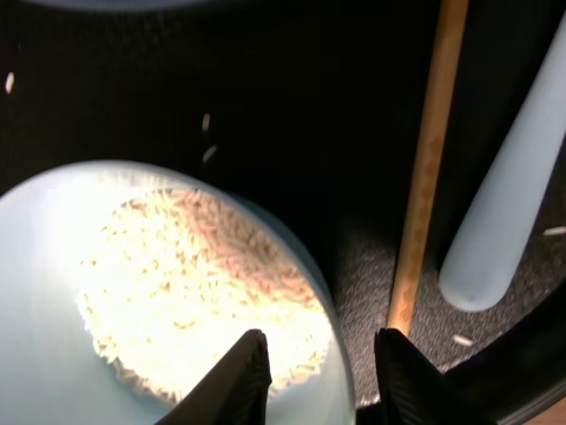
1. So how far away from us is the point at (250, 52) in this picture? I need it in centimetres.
It's 12.8 cm away.
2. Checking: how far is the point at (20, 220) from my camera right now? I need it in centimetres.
Its depth is about 11.5 cm.
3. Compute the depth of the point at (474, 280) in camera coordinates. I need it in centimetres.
11.5 cm or so.
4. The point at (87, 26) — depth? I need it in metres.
Depth: 0.141 m.
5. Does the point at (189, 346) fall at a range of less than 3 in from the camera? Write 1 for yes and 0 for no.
0
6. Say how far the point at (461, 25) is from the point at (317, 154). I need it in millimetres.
~58 mm
